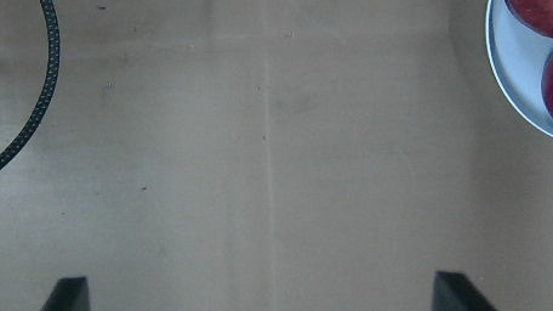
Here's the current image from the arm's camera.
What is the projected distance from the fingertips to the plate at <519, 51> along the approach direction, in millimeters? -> Approximately 250 mm
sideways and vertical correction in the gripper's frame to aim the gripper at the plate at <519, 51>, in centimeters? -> Right: 20.6 cm, up: 5.9 cm
